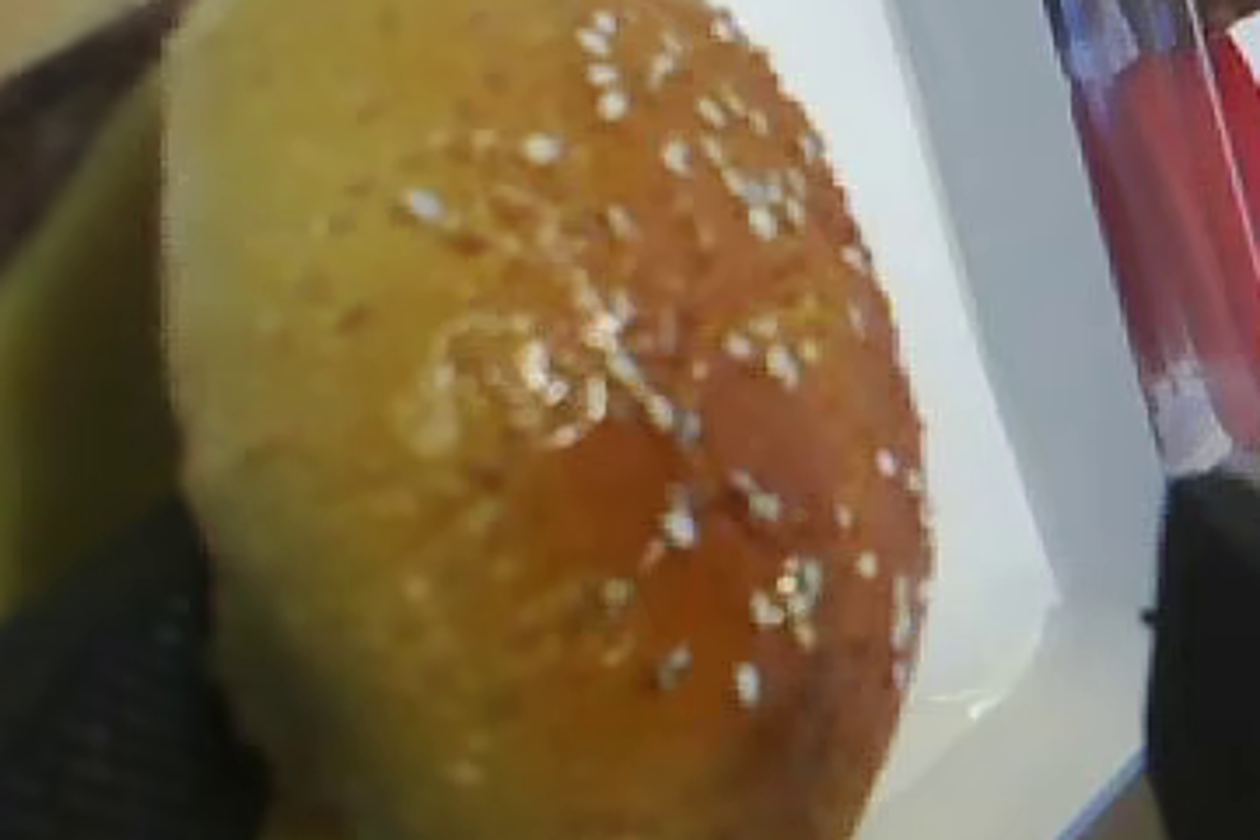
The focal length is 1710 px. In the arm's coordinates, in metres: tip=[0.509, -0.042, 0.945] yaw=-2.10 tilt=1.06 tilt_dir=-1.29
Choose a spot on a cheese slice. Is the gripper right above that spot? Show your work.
Cheese slice: pixel (29, 449)
Spot straight below the gripper: (712, 668)
Error right in the image ≈ -0.030 m
Error up in the image ≈ 0.017 m
Image right, in the arm's axes = (cos(yaw), sin(yaw)) = (cos(-2.10), sin(-2.10)) = (-0.505, -0.863)
Image up, in the arm's axes = (-sin(yaw), cos(yaw)) = (0.863, -0.505)
Move = error right * image right + error up * image up = -0.030 * (-0.505, -0.863) + 0.017 * (0.863, -0.505) = (0.030, 0.017) m
Goal = tip + move = (0.509, -0.042) + (0.030, 0.017) = (0.539, -0.025) m
Length of the move = sqrt(0.030^2 + 0.017^2) = 0.034 m
Lined up (within 0.02 m)? 0.034 >= 0.02, so no
